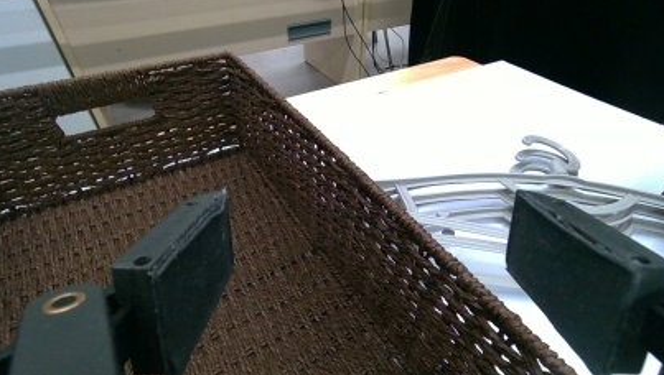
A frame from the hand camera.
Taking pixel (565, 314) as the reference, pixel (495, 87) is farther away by 495mm.
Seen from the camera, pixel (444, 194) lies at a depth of 347mm.
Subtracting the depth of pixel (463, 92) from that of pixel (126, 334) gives -496mm.
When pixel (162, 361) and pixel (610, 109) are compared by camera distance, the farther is pixel (610, 109).
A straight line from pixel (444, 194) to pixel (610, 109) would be 369mm long.
